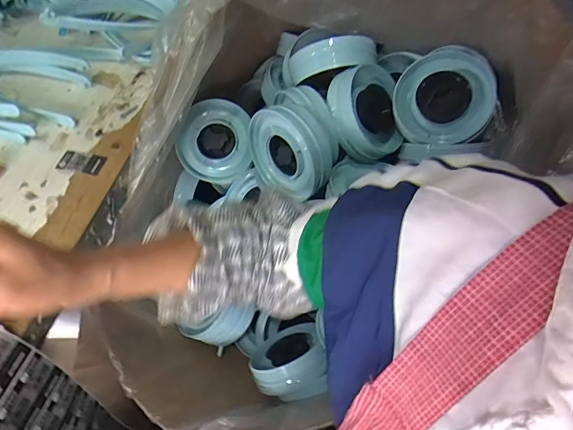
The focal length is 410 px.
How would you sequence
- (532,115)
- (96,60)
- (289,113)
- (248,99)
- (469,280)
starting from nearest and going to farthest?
1. (469,280)
2. (532,115)
3. (289,113)
4. (96,60)
5. (248,99)

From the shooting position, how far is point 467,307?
214 mm

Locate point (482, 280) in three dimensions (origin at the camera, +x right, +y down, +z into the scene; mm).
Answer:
(100, 33, 211)

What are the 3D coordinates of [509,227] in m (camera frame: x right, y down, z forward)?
(0.114, 0.006, 0.211)

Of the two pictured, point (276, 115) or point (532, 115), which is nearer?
point (532, 115)

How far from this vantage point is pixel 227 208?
0.383 m

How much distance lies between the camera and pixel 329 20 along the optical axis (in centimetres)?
63.1

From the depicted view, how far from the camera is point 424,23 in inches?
23.90

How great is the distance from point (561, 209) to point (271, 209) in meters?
0.247

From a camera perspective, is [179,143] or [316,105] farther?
[179,143]

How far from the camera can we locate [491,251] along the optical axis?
0.699ft

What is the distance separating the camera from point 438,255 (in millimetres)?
229

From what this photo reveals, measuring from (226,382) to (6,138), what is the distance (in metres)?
0.496

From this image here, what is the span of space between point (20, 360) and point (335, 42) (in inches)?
20.80

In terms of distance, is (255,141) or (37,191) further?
(255,141)

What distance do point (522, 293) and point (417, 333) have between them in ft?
0.195

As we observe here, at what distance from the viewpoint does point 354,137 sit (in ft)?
1.964

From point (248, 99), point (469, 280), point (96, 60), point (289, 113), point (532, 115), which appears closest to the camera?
point (469, 280)

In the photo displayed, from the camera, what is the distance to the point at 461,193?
237 mm

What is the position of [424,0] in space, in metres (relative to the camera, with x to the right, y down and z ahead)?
(0.187, -0.291, 0.563)

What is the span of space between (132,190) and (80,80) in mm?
206

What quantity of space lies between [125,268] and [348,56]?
1.401ft

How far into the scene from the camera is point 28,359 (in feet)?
1.335
